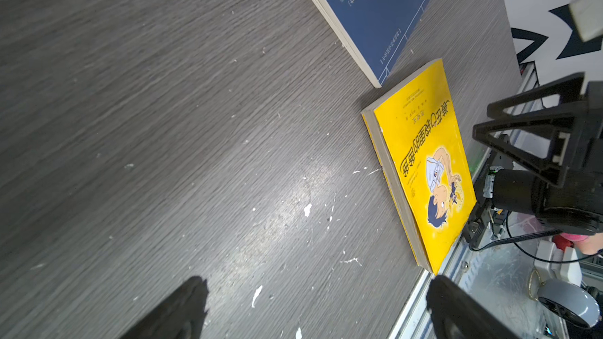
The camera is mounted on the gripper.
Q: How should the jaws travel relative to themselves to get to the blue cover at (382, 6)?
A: 70 mm right, then 111 mm up, then 213 mm forward
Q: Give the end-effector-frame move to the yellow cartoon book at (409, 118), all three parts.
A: 107 mm right, then 9 mm up, then 185 mm forward
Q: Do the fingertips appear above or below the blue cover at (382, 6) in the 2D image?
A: below
